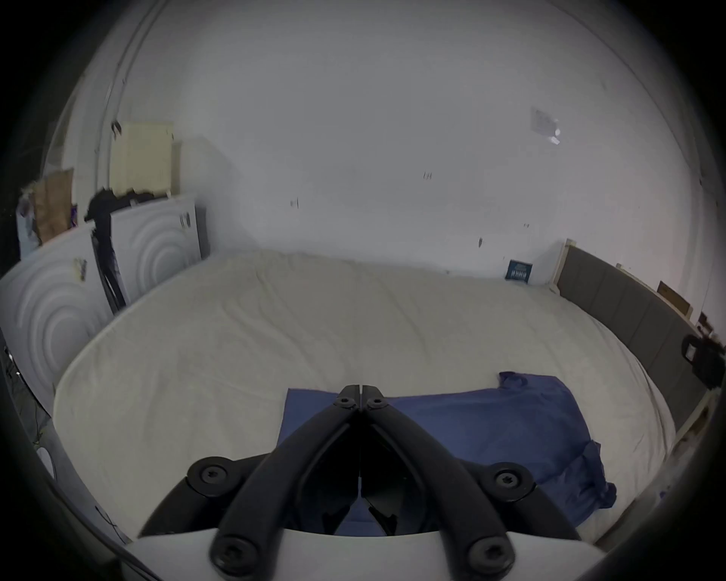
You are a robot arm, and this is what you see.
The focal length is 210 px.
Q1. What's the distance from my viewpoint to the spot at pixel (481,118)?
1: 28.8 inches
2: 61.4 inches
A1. 1

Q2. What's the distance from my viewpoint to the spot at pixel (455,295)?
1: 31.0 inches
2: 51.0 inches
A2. 1

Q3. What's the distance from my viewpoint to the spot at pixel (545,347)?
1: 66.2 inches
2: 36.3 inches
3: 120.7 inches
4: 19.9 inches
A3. 4

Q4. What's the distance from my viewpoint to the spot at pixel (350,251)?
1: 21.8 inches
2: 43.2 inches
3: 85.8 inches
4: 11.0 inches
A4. 2

